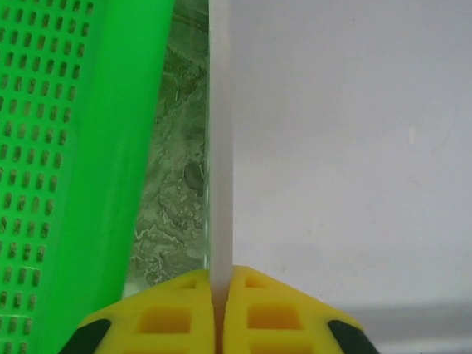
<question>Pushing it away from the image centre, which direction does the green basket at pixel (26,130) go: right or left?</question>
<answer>Left.</answer>
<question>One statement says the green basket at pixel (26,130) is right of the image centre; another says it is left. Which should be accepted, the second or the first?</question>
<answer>The second.</answer>
